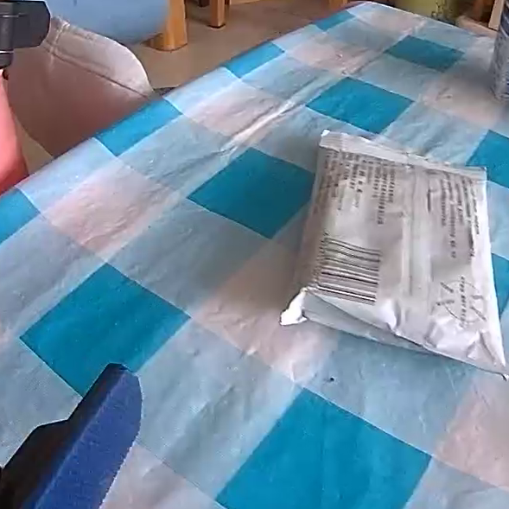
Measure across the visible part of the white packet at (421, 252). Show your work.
Physical size ≈ 8.7 cm
Endpoints: (304, 226), (494, 269)
Apparent size = √((494 − 304)² + (269 − 226)²) = 195 px
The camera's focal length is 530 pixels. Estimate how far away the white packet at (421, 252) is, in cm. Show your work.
Distance = focal length × physical size ÷ apparent size = 530 × 8.7 ÷ 195 = 23.6 cm
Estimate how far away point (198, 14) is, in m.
1.609
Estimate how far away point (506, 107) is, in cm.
36.6
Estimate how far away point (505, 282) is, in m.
0.241
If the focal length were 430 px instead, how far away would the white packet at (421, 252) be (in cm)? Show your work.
Distance = focal length × physical size ÷ apparent size = 430 × 8.7 ÷ 195 = 19.2 cm
